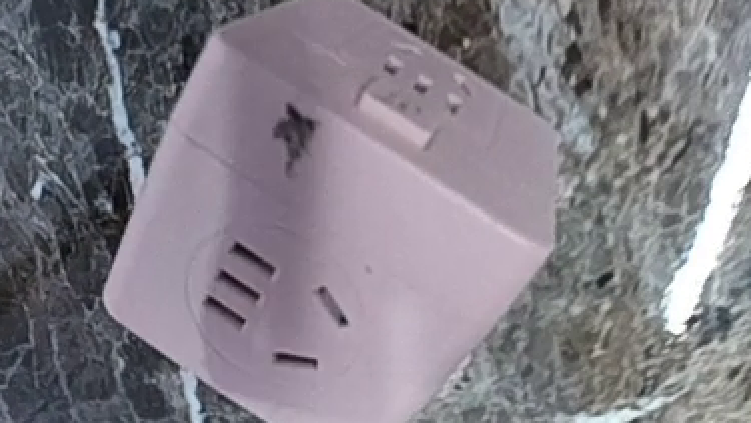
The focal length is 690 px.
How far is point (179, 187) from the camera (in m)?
0.101
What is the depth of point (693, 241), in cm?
14.8
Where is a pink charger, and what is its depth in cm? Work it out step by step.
Pixel: (341, 217)
Edges: (171, 122), (491, 324)
Apparent size = √((491 − 171)² + (324 − 122)²) = 378 px
True size ≈ 5.6 cm
Depth = focal length × true size ÷ apparent size = 690 × 5.6 ÷ 378 = 10.2 cm
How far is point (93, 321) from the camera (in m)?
0.200
